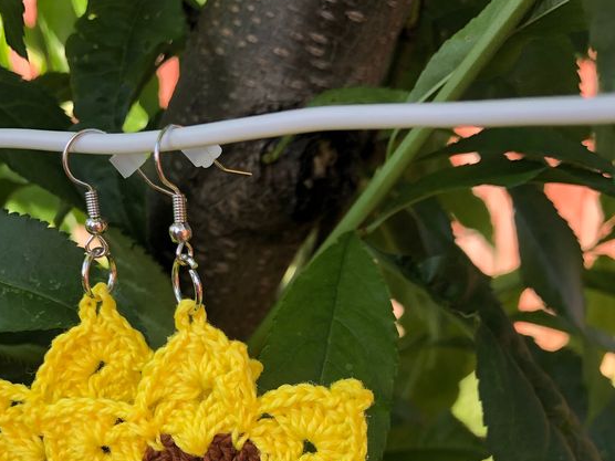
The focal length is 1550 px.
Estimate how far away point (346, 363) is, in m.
0.279
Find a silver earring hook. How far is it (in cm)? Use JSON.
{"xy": [177, 226], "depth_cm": 25.8}
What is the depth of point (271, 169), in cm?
31.2
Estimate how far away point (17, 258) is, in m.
0.271
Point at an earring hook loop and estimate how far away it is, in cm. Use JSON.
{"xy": [92, 222], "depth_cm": 26.0}
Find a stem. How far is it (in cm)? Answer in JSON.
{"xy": [462, 74], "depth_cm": 27.3}
